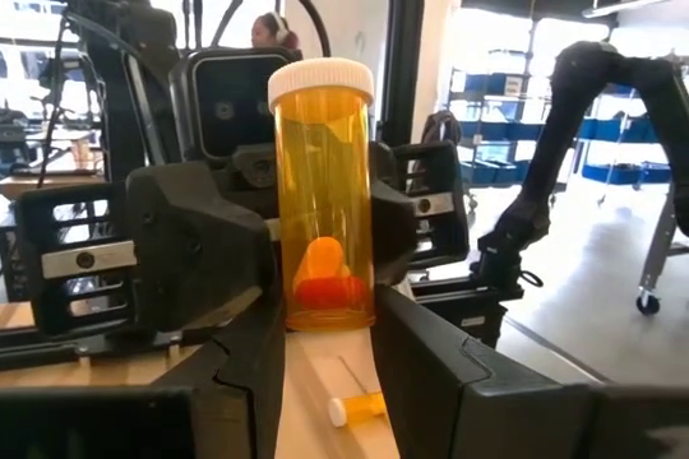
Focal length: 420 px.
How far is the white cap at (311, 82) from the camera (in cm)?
10.3
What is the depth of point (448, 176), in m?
0.19
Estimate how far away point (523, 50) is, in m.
4.01
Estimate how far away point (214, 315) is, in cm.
13.4
